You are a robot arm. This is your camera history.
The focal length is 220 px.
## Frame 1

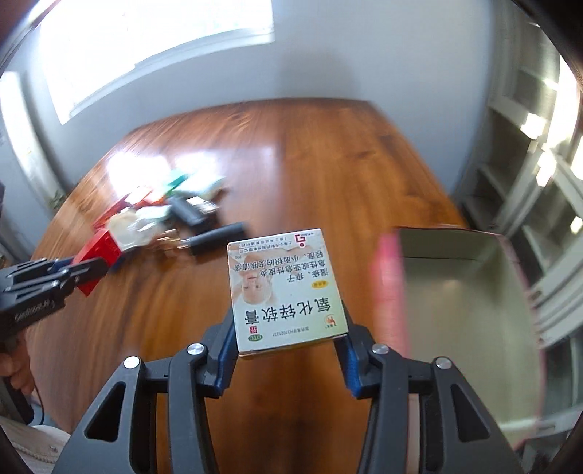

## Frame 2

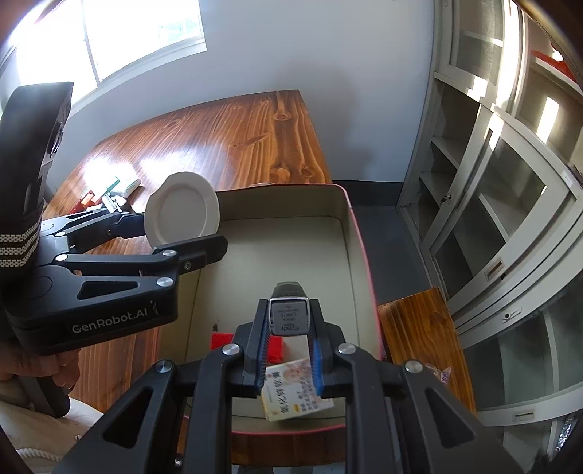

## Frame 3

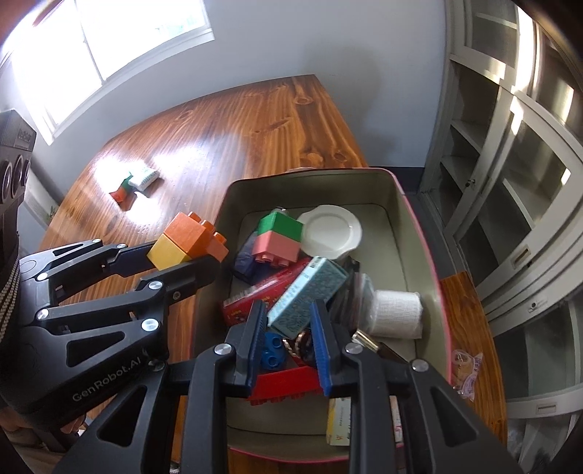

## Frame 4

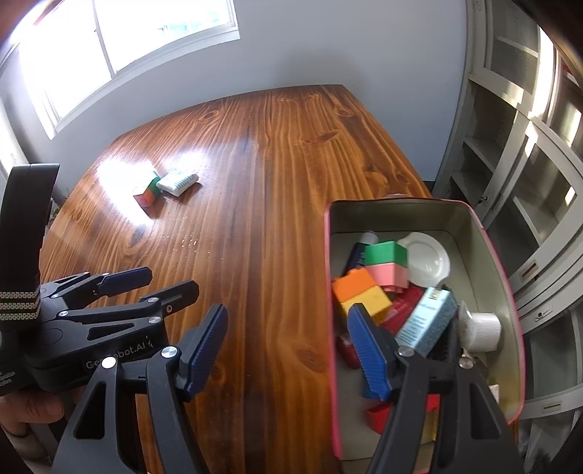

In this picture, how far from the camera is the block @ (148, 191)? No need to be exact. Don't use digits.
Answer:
three hundred nineteen millimetres
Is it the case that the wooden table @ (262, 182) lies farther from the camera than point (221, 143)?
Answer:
nope
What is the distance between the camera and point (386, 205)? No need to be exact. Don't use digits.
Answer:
two hundred eight millimetres
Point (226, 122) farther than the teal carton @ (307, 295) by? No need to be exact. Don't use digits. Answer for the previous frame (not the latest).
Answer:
two hundred ninety-five millimetres
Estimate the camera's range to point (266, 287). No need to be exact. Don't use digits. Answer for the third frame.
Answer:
one hundred eighty millimetres
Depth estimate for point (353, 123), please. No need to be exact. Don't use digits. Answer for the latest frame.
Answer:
four hundred sixteen millimetres
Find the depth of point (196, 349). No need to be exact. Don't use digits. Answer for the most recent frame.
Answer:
seventy-six millimetres
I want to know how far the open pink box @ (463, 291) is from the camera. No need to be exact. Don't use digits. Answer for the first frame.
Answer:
one hundred ninety-two millimetres
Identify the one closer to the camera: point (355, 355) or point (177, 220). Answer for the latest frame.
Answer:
point (355, 355)
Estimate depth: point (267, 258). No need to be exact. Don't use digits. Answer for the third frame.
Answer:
one hundred eighty-one millimetres
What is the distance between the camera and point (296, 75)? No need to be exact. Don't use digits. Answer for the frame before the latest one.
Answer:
six hundred sixty-one millimetres
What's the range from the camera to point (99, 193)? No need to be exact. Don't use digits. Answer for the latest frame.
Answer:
four hundred six millimetres
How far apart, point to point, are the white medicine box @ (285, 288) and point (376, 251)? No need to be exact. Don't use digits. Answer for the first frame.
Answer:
one hundred seventy-seven millimetres
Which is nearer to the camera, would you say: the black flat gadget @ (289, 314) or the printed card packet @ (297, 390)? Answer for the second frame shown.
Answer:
the black flat gadget
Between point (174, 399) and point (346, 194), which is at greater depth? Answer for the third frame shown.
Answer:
point (346, 194)
